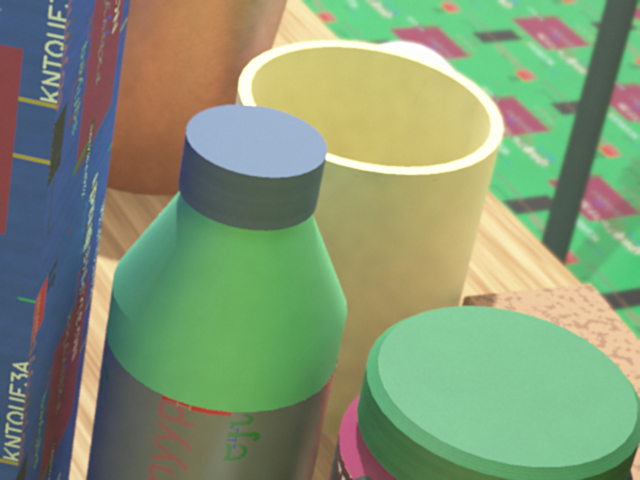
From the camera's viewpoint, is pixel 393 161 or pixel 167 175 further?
pixel 167 175

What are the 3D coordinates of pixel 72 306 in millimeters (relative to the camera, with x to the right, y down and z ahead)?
(-55, 15, 438)

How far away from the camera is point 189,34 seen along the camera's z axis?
1.948 ft

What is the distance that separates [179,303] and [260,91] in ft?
0.470

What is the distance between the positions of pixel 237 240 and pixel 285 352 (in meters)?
0.026

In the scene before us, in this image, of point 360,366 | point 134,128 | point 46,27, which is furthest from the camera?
point 134,128

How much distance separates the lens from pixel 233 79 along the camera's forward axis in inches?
24.21

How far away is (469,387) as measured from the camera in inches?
15.55

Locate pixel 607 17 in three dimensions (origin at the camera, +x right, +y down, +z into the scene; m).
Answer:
(0.250, -0.193, 1.702)

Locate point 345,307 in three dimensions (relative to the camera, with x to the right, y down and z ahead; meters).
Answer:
(0.006, 0.015, 0.433)

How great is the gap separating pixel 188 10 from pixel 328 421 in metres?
0.135

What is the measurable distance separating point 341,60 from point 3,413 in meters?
0.190

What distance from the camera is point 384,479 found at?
0.392 m

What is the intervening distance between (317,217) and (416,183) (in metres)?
0.027

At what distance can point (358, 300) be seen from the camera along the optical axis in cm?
51.8

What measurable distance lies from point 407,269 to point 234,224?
119 mm

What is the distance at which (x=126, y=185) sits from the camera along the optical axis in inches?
24.79

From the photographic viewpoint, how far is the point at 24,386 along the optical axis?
15.69 inches

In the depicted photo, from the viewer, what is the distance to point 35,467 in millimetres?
435

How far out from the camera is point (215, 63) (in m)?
0.605

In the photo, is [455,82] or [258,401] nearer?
[258,401]

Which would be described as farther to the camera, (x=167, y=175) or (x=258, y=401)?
(x=167, y=175)

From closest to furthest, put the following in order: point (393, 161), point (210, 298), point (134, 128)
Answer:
1. point (210, 298)
2. point (393, 161)
3. point (134, 128)
